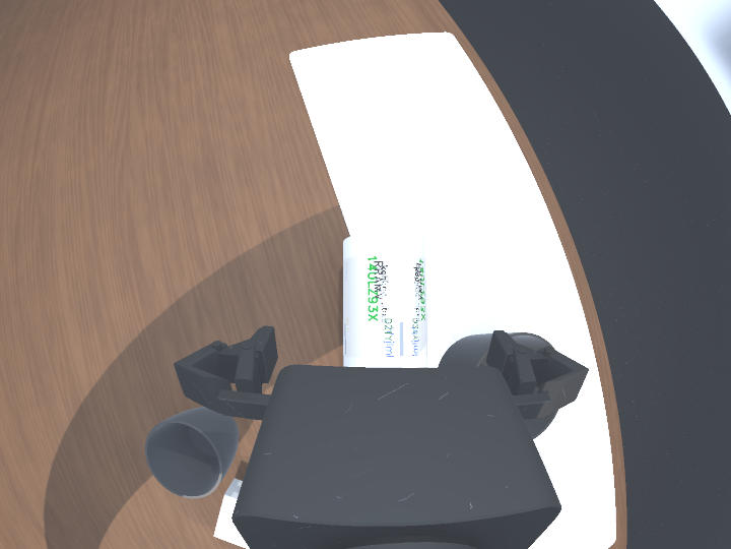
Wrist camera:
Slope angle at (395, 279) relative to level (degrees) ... 4 deg
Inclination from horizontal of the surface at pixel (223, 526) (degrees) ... 0 deg
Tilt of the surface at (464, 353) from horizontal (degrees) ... 89 deg
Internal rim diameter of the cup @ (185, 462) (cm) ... 5.2 centimetres
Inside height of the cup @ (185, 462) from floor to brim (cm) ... 6.5 centimetres
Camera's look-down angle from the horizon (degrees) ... 79 deg
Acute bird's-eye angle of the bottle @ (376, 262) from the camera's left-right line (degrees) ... 89 deg
